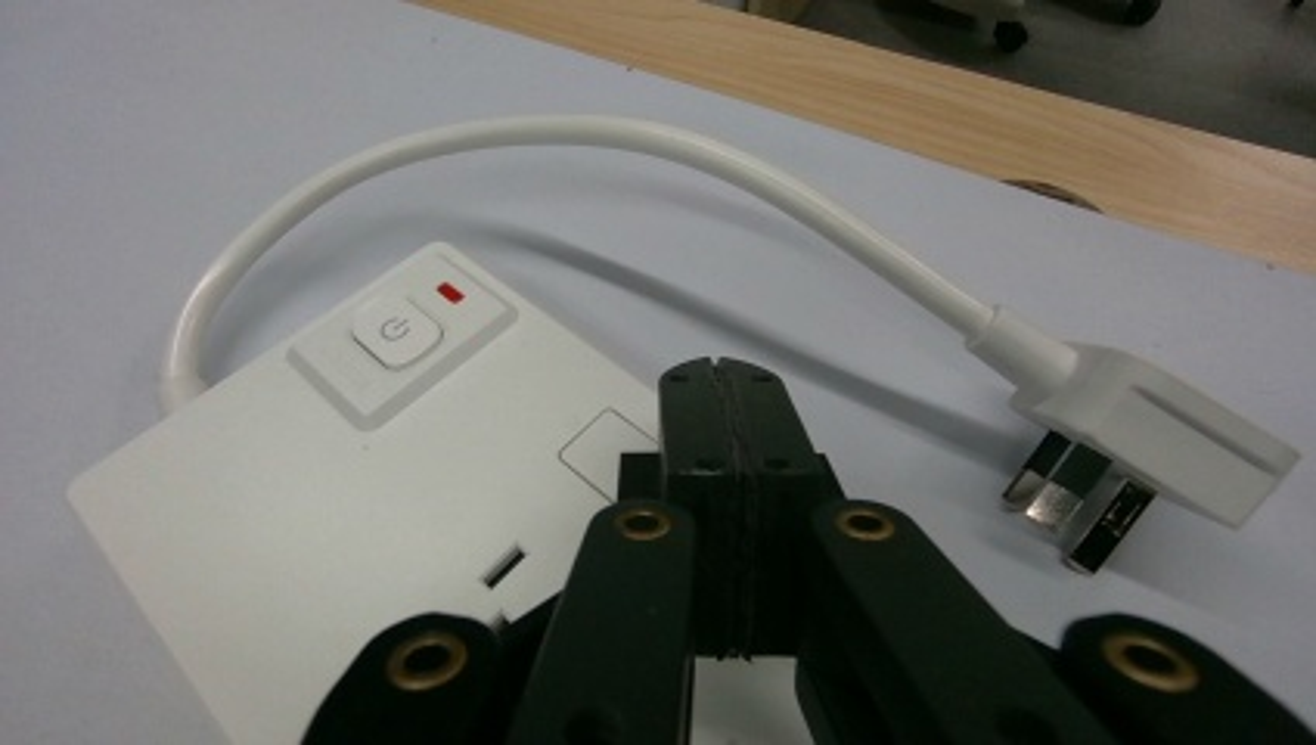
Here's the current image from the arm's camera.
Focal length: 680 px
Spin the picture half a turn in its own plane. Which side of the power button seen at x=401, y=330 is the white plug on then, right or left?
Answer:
left
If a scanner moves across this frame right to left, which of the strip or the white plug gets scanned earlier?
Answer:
the white plug
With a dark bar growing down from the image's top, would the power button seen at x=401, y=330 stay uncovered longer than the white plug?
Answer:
no
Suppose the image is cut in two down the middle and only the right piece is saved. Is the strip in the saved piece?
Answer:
no
